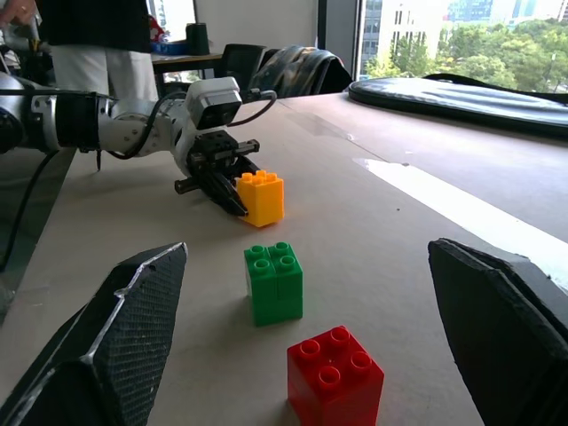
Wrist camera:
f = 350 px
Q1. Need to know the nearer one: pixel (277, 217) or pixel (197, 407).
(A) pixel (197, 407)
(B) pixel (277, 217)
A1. A

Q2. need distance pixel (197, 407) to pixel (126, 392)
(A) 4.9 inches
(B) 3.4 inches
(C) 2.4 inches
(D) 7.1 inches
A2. A

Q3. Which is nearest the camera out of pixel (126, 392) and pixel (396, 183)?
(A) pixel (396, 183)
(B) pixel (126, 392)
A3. B

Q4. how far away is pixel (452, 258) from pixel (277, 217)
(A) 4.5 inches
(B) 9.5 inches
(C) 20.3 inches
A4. B

